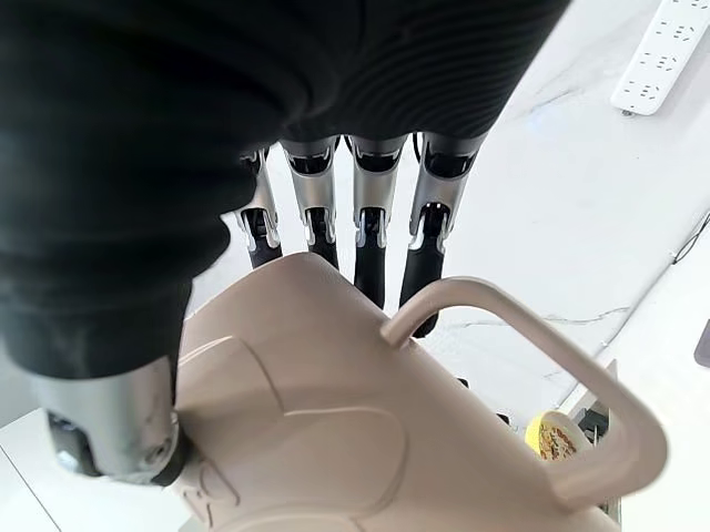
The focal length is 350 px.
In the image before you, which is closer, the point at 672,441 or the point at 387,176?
the point at 387,176

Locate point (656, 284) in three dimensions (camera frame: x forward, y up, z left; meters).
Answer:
(0.670, -0.001, -0.606)

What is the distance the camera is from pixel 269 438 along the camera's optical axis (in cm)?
9.7

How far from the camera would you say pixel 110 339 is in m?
0.06

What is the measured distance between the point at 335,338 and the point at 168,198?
0.06m

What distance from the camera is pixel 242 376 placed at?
101mm

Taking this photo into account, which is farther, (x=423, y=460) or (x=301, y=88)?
(x=423, y=460)

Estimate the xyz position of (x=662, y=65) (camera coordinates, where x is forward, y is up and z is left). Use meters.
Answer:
(0.539, 0.340, -0.506)

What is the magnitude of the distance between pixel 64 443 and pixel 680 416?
1.889 ft

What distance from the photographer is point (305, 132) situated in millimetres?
88

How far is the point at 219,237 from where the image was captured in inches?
2.59

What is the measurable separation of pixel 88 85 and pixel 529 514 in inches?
5.02

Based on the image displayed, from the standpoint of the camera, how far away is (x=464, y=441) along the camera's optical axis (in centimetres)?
9.9

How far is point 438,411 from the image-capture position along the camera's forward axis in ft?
0.33

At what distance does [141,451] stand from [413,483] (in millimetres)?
69

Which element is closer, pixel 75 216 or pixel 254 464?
pixel 75 216

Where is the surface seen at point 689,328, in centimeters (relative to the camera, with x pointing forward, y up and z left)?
(48.4, -6.3, -48.7)

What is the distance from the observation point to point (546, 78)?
649mm

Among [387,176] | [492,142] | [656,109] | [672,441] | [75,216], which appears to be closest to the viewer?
[75,216]

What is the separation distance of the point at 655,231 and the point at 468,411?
788mm

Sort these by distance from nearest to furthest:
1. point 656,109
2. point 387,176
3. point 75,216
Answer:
point 75,216, point 387,176, point 656,109

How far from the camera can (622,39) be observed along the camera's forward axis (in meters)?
0.57

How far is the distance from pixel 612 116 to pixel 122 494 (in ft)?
4.94
